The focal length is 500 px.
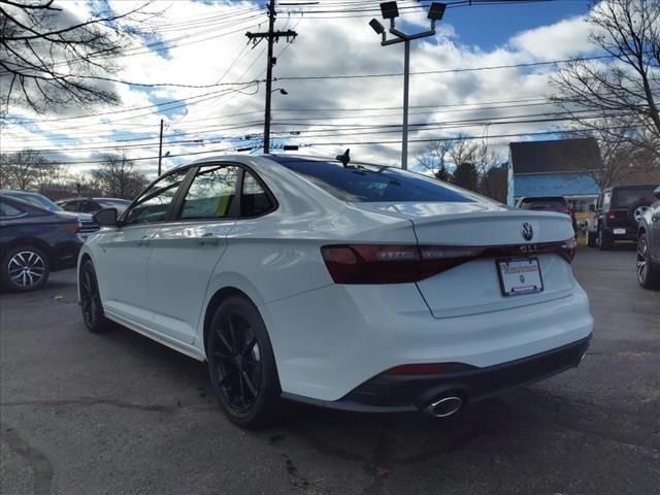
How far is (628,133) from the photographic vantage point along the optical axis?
20.8 meters

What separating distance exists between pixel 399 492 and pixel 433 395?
1.63 feet

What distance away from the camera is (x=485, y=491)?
86.4 inches

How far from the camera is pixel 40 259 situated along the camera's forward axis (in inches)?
314

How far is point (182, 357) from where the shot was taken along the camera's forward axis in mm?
4336

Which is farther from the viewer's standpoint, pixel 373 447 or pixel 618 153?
pixel 618 153

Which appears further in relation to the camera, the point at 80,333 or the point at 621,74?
the point at 621,74

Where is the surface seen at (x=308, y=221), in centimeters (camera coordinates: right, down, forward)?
(-10, -13, 247)

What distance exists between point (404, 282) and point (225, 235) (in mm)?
1228

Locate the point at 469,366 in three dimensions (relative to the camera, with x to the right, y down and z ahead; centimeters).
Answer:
(60, 51, 214)

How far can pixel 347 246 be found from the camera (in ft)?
7.14

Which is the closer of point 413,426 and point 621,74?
point 413,426

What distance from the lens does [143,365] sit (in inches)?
161

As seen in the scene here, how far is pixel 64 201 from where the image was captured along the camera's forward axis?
16500mm

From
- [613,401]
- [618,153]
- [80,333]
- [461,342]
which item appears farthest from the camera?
[618,153]

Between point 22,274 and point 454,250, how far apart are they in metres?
7.70

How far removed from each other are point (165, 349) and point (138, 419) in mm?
1559

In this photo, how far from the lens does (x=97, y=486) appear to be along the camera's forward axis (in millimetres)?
2350

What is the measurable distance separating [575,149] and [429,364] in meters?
37.0

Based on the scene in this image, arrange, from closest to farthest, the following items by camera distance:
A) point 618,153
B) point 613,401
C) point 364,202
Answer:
point 364,202 → point 613,401 → point 618,153

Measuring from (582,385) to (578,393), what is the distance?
0.58ft

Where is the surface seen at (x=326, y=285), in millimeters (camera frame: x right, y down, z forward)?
(-16, 167, 2225)

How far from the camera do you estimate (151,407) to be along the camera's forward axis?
10.6 ft
